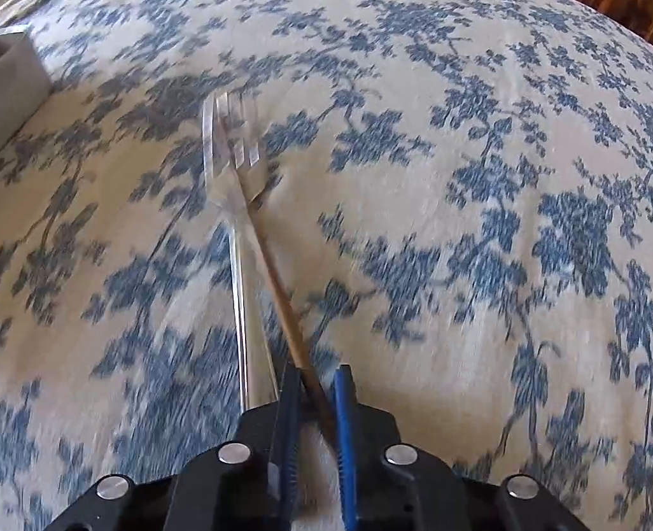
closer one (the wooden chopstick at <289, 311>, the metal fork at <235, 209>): The wooden chopstick
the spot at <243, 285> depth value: 14.5 cm
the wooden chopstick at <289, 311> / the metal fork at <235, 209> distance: 5.3 cm
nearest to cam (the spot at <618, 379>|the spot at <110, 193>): The spot at <618, 379>
